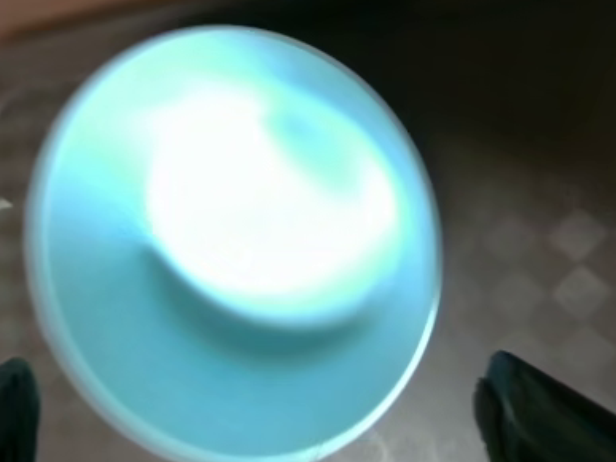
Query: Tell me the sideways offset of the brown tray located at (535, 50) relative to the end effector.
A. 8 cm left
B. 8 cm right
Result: B
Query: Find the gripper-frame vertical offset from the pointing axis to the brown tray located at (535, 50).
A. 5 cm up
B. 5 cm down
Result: A
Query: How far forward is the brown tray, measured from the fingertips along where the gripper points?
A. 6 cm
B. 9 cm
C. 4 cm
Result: B
